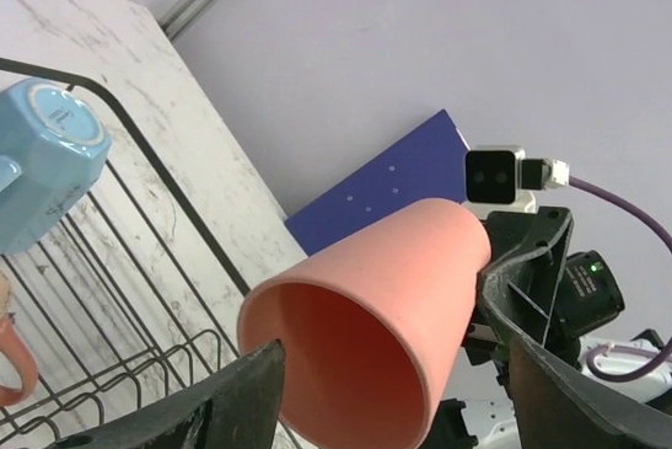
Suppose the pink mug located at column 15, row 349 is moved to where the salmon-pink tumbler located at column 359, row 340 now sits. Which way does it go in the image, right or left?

right

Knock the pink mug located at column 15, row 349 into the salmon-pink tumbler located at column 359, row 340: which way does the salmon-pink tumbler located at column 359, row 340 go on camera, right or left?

right

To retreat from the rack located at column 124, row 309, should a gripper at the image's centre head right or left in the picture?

right

